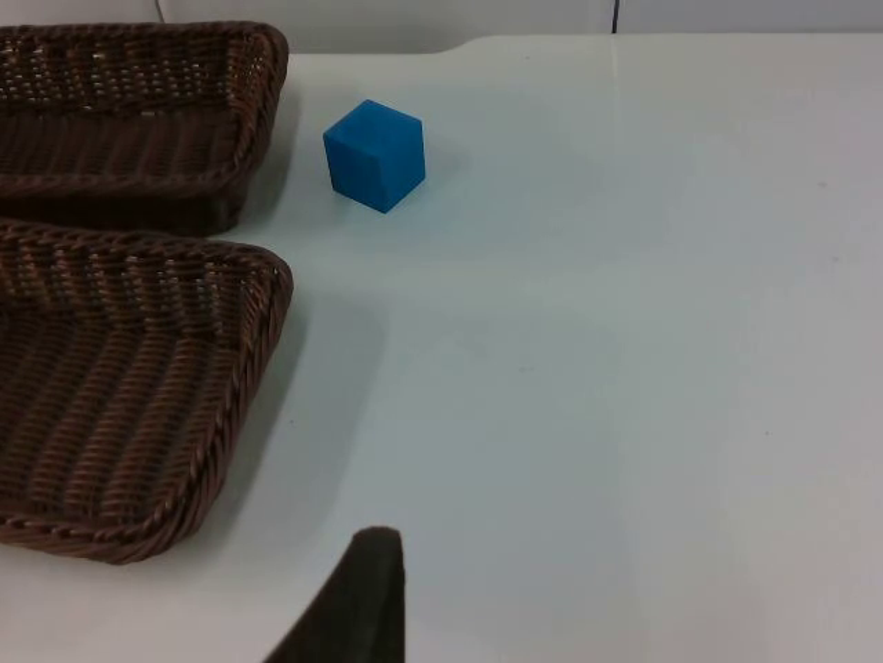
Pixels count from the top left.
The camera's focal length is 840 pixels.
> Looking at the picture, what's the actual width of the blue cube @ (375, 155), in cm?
7.7 cm
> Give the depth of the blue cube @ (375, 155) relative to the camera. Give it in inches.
21.7 in
